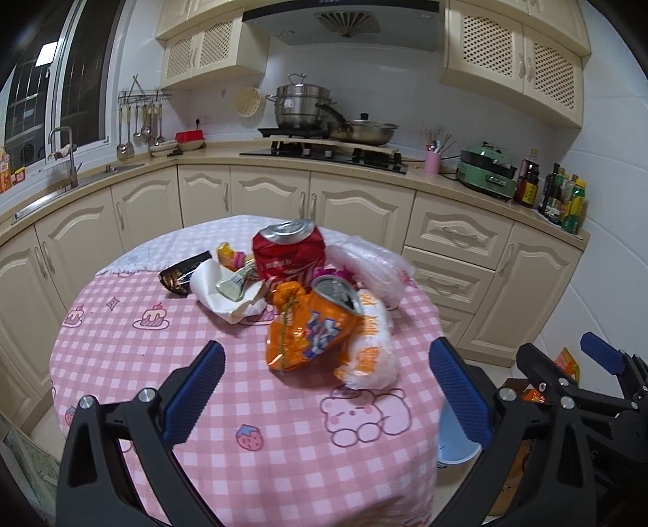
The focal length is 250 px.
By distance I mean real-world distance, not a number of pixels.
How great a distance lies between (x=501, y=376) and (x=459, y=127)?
137.3 cm

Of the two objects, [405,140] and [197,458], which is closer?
[197,458]

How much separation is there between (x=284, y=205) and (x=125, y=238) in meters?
0.822

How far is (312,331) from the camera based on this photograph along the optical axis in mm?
208

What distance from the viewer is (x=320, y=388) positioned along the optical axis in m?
0.216

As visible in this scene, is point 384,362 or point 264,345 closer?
point 384,362

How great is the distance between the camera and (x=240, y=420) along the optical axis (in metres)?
0.177

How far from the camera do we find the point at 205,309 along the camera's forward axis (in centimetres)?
29.0

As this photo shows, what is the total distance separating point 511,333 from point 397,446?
3.797ft

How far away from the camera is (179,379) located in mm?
75

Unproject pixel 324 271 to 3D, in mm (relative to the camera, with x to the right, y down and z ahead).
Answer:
(-2, 1, 311)

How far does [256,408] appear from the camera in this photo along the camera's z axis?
190mm

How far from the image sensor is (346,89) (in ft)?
3.828

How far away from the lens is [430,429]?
179 mm

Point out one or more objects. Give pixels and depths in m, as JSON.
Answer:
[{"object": "white bag", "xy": [371, 345], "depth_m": 0.212}]

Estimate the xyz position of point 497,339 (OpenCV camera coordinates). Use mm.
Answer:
(843, 333, 980)

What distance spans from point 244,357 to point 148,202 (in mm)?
1217

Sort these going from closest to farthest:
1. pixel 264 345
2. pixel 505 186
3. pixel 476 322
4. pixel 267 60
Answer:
pixel 264 345
pixel 505 186
pixel 476 322
pixel 267 60
